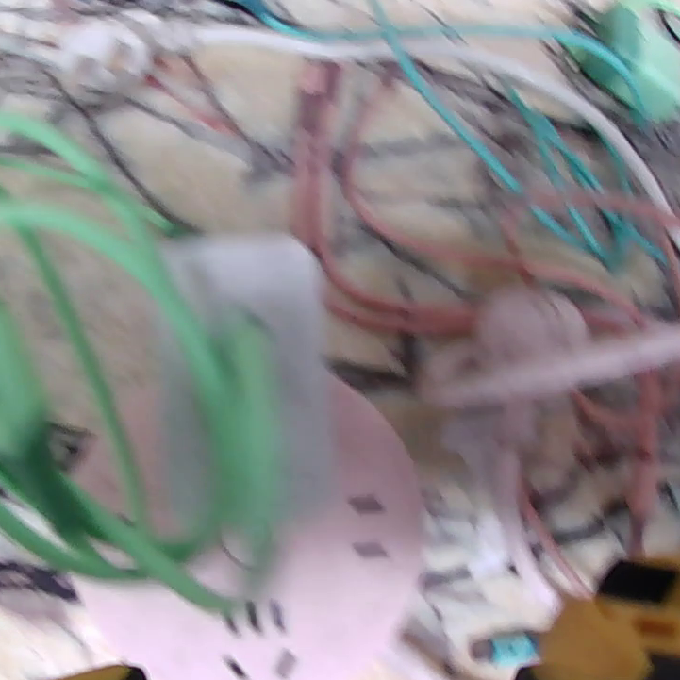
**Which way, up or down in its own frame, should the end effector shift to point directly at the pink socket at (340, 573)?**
down

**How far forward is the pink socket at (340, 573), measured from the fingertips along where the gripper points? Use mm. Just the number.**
65

